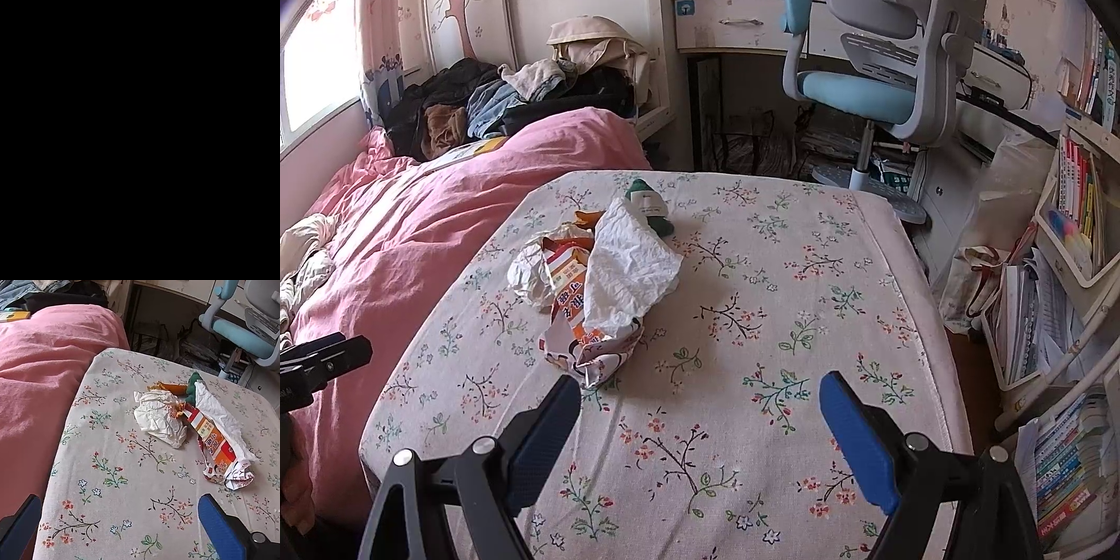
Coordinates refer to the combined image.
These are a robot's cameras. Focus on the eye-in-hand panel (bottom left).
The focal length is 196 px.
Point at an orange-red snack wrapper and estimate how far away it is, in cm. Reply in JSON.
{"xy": [213, 446], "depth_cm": 24.6}
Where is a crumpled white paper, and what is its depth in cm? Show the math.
Location: (159, 421)
Opposite edges: (135, 419), (178, 419)
Apparent size = 178 - 135 = 43 px
Real size ≈ 6.3 cm
Distance = focal length × real size / apparent size = 196 × 6.3 / 43 = 28.7 cm
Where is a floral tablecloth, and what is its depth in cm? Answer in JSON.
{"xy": [120, 505], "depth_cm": 19.6}
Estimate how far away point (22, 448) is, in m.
0.213
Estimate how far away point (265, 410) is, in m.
0.405
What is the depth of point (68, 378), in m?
0.305
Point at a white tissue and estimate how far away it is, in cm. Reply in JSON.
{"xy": [217, 418], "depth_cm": 28.3}
